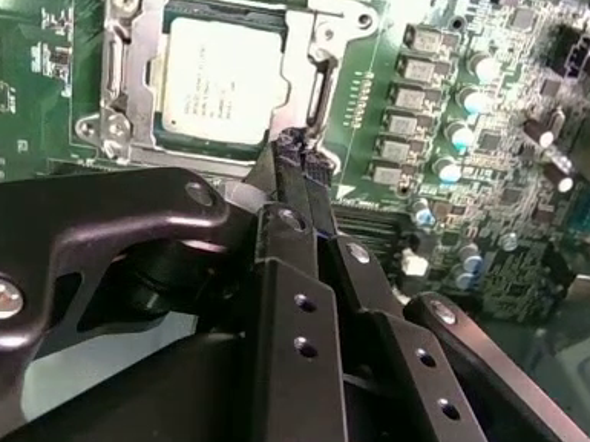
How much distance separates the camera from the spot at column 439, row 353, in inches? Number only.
4.0
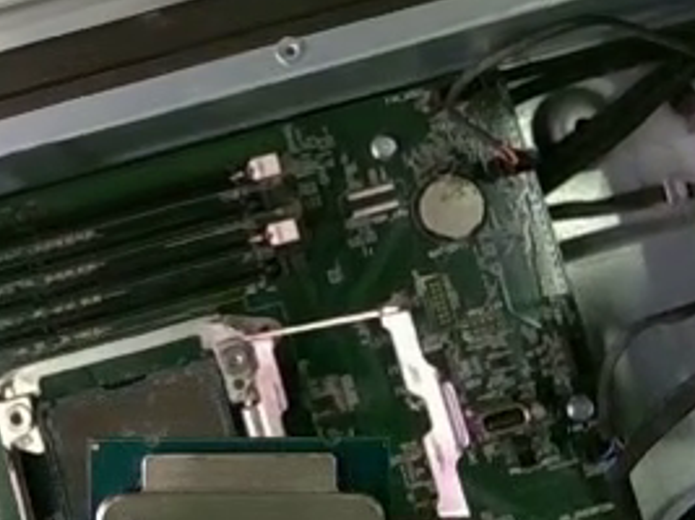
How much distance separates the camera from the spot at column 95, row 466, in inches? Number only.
5.8
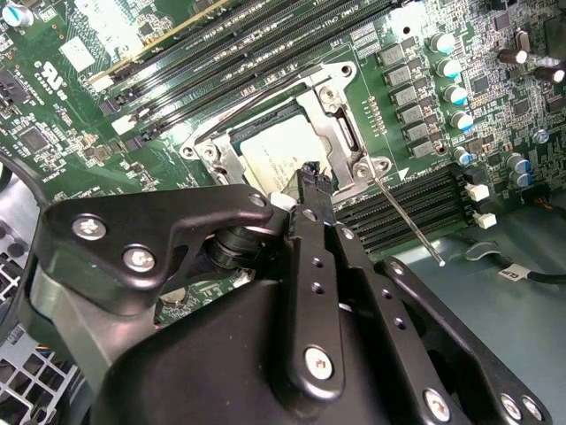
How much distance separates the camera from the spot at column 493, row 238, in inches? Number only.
8.1
